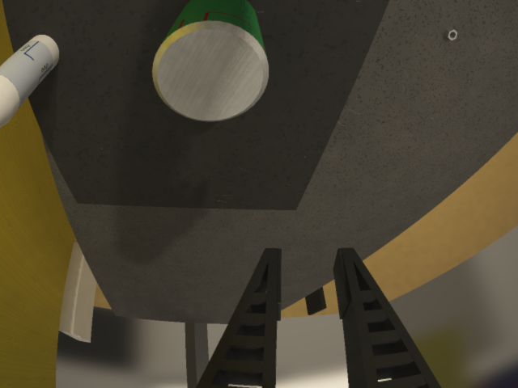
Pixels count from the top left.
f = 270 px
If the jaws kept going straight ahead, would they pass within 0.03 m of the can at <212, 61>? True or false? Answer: false
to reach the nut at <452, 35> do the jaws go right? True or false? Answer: true
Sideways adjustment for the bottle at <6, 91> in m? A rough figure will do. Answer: left by 0.23 m
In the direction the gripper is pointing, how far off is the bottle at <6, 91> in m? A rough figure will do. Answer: around 0.09 m
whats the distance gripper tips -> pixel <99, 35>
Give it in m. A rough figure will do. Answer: around 0.28 m
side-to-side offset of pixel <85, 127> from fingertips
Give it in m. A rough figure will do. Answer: left by 0.25 m
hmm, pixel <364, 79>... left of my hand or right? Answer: right
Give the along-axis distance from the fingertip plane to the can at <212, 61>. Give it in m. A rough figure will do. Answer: around 0.10 m
